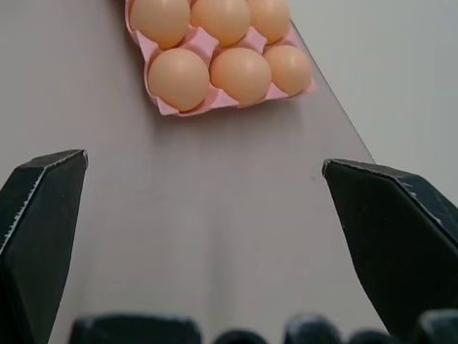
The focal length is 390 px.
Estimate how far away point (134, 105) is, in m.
0.25
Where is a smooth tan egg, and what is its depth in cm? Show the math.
Position in the image: (239, 71)
Opposite edges: (218, 57), (267, 90)
Size in the image = sqrt((267 - 218)^2 + (90 - 57)^2) = 59 px
True size: about 4.0 cm
Depth = focal length * true size / size in the image = 390 * 4.0 / 59 = 26.4 cm
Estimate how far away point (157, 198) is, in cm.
22.6
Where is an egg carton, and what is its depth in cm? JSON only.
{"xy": [196, 40], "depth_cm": 25.9}
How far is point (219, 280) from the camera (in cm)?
21.6
